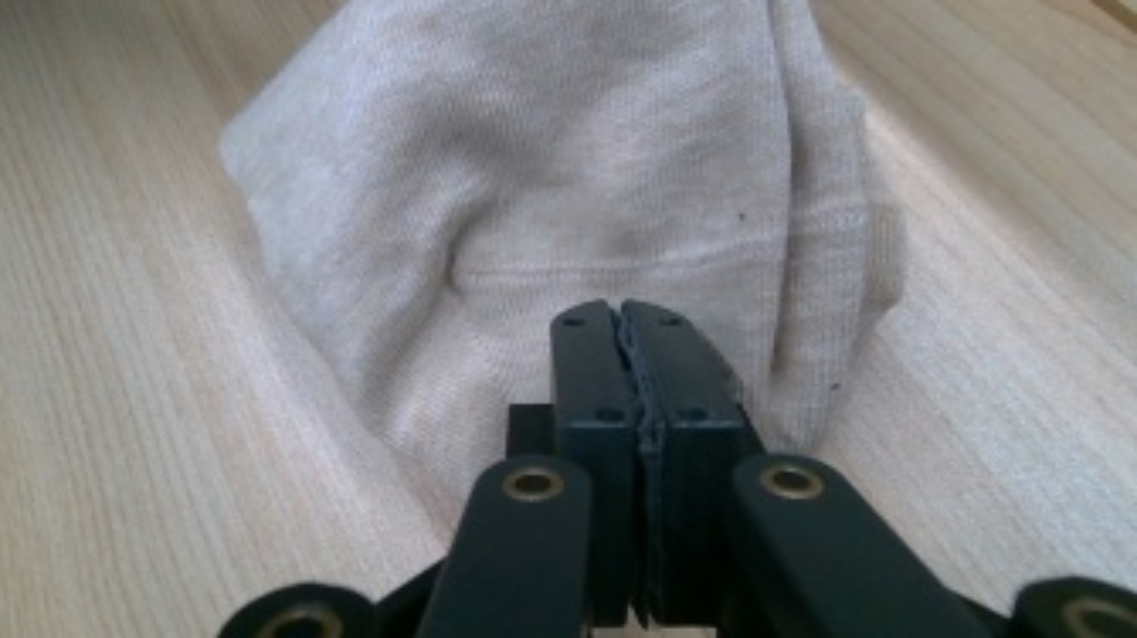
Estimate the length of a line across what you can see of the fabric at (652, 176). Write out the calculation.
True size ~ 7.5 cm
Edges: (299, 324), (847, 95)
Size in the image = sqrt((847 - 299)**2 + (324 - 95)**2) = 594 px
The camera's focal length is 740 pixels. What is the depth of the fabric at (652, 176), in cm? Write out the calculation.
Depth = focal length * true size / size in the image = 740 * 7.5 / 594 = 9.3 cm
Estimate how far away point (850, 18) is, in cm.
13.9
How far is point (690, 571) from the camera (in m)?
0.068
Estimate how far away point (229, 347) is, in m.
0.135
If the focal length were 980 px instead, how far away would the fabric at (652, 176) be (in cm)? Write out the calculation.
Depth = focal length * true size / size in the image = 980 * 7.5 / 594 = 12.4 cm
